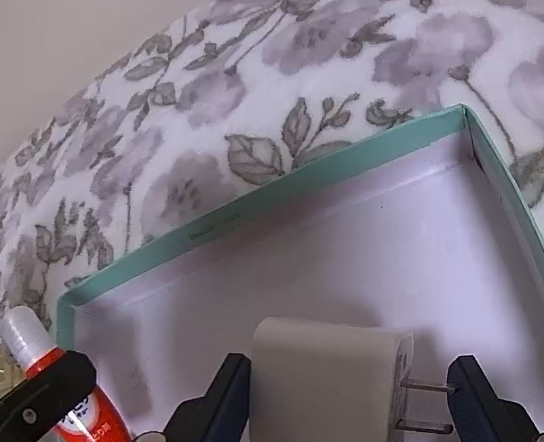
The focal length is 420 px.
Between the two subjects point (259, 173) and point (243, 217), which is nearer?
point (243, 217)

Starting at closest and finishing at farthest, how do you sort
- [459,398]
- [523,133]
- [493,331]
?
[459,398], [493,331], [523,133]

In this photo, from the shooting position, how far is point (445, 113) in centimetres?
13.5

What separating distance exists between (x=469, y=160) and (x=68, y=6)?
0.39m

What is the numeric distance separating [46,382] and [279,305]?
0.325 ft

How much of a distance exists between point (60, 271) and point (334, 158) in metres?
0.23

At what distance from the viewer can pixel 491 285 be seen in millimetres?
130

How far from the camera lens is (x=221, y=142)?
238 mm

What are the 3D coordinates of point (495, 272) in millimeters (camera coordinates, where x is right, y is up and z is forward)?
(78, -18, 131)

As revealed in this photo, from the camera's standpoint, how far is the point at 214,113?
0.833ft

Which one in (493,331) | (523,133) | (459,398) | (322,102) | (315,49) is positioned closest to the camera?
(459,398)

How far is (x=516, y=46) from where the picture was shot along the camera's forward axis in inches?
6.51

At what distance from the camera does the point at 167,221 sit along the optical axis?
0.768ft

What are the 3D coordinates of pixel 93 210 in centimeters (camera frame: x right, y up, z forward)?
(-13.1, 0.9, 28.6)

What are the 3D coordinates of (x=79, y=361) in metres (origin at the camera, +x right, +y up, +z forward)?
(-0.078, -0.052, 0.145)

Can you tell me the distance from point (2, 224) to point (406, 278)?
43.3cm

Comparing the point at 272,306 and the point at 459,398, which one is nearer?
the point at 459,398

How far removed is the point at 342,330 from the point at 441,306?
0.178ft

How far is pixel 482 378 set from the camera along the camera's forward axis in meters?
0.09

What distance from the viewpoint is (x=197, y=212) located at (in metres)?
0.22

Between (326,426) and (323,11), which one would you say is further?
(323,11)

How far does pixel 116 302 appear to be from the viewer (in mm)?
220

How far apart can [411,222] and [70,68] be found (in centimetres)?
39.8
